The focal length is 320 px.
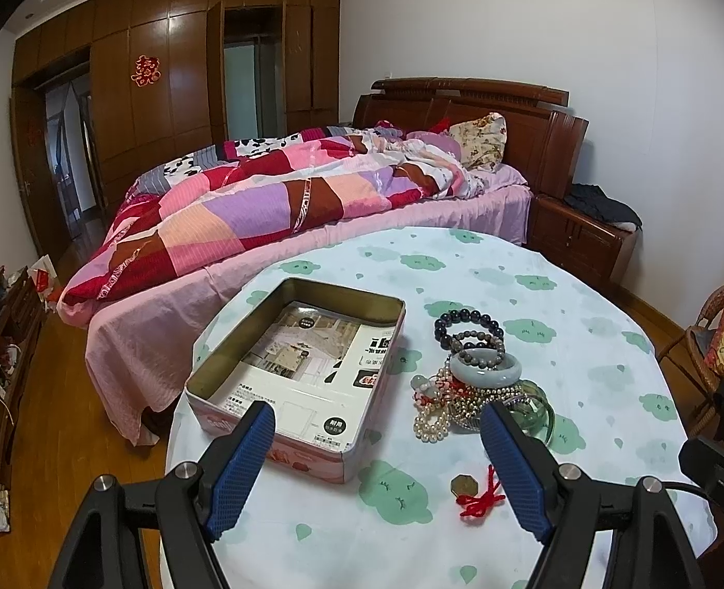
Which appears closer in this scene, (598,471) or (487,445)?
(487,445)

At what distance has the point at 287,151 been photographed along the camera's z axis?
120.3 cm

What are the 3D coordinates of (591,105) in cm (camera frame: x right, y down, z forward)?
(121.8, -106.9, 116.5)

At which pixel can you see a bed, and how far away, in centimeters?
(280, 207), 91.0 centimeters

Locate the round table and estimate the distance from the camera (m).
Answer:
(424, 558), 0.155 m

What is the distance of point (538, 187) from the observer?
1438 mm

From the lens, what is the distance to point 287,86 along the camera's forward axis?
2699mm

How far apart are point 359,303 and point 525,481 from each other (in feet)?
1.005

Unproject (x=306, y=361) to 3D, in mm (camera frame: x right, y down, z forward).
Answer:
(-58, 68, 320)

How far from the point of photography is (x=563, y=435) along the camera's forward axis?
0.231 meters

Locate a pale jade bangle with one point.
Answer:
[486,375]

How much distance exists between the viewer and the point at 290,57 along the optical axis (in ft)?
8.322

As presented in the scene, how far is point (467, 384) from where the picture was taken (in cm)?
27.3

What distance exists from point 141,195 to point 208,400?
152.6 cm

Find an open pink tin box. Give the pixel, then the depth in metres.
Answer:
[299, 373], 0.307 metres

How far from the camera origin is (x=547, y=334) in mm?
351

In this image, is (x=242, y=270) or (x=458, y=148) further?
(x=458, y=148)

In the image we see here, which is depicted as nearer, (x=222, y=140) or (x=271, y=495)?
(x=271, y=495)

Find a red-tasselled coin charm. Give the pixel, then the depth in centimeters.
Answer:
(472,491), 20.2 centimeters

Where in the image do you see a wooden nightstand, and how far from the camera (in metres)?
(579, 233), 1.225 metres

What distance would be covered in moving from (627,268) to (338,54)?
3452mm

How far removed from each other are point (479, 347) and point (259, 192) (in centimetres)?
82.9

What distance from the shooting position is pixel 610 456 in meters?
0.197
